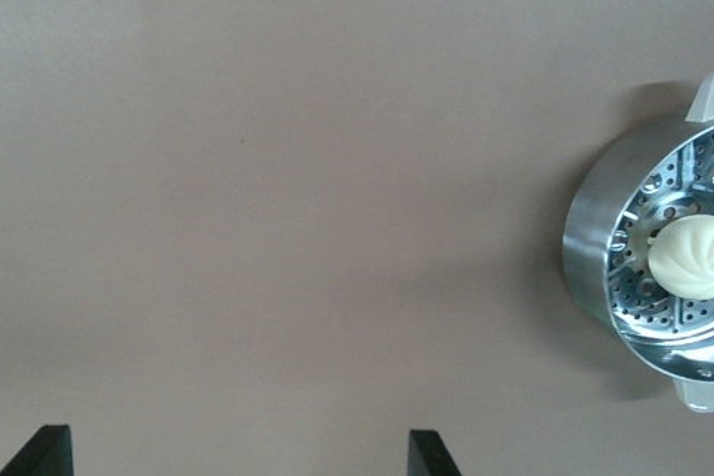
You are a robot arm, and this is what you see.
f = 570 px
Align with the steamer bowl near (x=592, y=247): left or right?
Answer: right
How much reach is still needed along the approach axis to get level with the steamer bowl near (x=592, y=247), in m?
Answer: ~0.333m
